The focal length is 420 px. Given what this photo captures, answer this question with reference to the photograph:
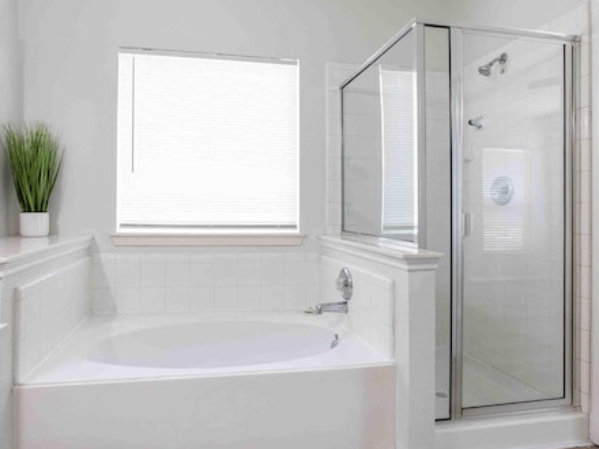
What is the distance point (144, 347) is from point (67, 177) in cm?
109

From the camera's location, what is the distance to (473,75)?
2052 millimetres

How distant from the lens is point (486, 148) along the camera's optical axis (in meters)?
2.17

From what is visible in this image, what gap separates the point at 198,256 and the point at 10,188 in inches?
44.2

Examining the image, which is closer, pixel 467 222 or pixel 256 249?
pixel 467 222

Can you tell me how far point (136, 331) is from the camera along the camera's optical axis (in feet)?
7.30

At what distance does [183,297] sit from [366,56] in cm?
197

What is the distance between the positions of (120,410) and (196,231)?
121cm

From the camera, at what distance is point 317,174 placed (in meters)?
2.75

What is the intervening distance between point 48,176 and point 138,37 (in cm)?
98

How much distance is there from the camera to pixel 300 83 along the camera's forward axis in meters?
2.70

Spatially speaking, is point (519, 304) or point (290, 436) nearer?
point (290, 436)

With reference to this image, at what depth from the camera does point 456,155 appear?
2.00 m

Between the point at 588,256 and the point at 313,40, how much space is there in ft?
6.39

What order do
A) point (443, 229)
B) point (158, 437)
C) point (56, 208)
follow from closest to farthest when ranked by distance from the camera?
point (158, 437), point (443, 229), point (56, 208)

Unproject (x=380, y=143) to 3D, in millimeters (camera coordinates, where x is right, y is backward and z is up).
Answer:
(428, -2283, 437)

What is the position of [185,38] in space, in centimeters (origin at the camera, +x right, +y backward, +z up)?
(-70, -251, 115)

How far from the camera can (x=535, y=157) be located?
7.21ft

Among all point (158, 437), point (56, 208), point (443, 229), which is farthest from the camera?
point (56, 208)

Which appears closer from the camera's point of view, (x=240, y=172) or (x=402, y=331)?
(x=402, y=331)

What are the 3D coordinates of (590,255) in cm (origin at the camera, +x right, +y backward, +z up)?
(134, -207, -14)

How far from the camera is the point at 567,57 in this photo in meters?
2.10

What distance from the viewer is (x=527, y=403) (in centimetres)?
208
